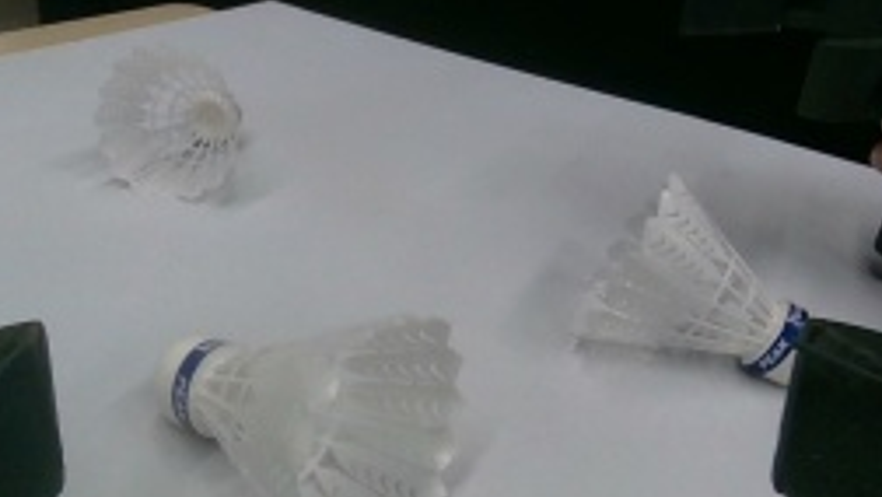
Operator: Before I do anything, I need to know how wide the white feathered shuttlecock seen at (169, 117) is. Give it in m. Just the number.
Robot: 0.066
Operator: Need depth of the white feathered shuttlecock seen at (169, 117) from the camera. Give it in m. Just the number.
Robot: 0.352
